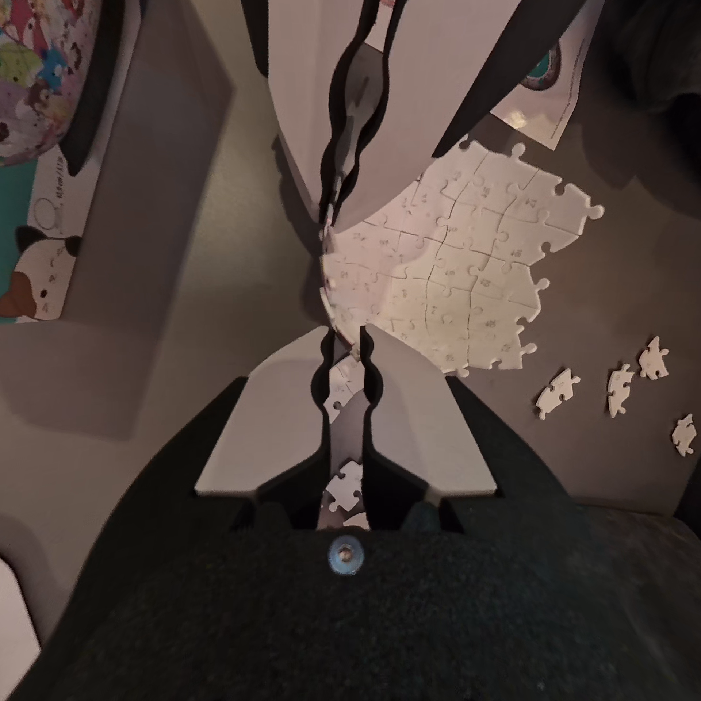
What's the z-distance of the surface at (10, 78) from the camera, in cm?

Its depth is about 9.6cm.

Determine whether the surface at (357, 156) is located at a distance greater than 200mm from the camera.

No.

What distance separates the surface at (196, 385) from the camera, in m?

Maybe 0.176m.

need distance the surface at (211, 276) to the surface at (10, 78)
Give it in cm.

That's roughly 9.2cm.

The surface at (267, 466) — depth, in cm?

6.7cm, roughly.

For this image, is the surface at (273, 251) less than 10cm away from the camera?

No.

